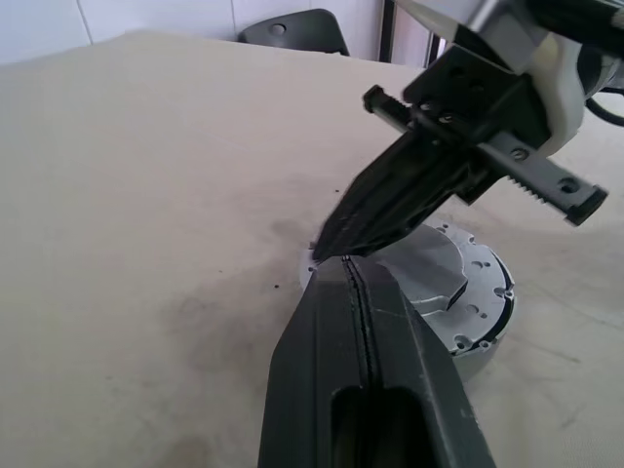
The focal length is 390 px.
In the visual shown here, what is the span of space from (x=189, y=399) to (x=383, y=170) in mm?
121

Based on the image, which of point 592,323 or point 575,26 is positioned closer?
point 575,26

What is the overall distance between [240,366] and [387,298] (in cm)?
11.2

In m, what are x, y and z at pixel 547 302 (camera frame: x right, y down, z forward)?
(0.117, 0.033, 0.189)

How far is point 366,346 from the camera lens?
62 millimetres

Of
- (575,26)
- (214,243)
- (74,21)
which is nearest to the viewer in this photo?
(575,26)

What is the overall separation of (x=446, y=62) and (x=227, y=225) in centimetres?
15.4

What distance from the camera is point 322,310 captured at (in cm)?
7.0

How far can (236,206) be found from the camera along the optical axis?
0.842 ft

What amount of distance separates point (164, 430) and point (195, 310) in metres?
0.058

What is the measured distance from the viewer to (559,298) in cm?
19.1

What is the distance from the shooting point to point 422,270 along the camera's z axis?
0.167 meters

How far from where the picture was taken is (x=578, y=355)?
166mm

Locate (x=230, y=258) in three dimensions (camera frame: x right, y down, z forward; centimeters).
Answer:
(-4.6, 1.3, 21.7)

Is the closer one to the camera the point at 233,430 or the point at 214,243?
the point at 233,430

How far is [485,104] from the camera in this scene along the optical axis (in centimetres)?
13.0

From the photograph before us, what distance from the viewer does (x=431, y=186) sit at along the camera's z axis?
0.485 ft
